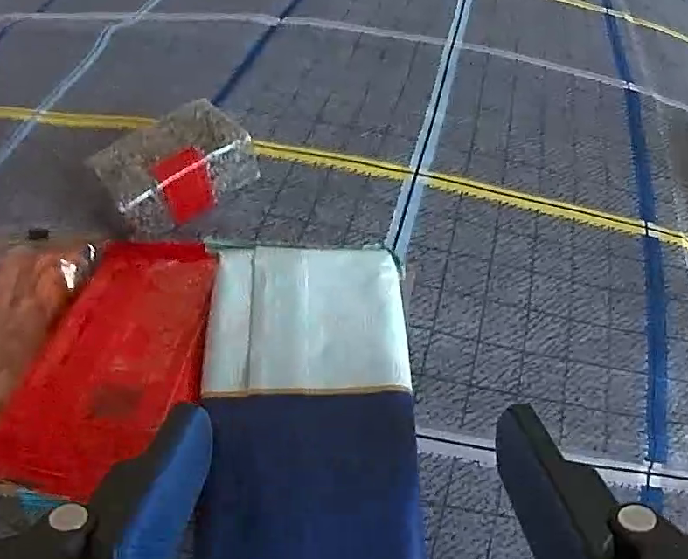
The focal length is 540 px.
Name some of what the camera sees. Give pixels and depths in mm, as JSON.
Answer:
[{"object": "blue-white packet", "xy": [309, 431], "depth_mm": 113}]

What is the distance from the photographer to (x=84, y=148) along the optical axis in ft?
0.762

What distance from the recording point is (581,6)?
1.058ft

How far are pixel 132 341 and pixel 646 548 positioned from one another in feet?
0.439

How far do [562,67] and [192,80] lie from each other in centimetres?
20.6

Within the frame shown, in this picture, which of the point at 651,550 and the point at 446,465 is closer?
the point at 651,550

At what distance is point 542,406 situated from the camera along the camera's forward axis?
163mm

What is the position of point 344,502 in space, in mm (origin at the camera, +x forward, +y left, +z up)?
(102, 0, -45)

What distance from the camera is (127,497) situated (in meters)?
0.073

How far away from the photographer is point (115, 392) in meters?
0.129

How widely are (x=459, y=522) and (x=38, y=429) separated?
4.68 inches

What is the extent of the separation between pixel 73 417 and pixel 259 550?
61mm

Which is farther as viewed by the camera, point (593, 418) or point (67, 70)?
point (67, 70)

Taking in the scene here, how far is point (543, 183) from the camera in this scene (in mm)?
219

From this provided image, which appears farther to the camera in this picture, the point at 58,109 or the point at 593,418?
the point at 58,109

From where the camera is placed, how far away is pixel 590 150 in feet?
0.764

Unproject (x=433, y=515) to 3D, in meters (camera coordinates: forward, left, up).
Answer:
(0.145, -0.026, -0.069)

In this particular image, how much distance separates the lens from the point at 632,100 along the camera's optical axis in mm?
259
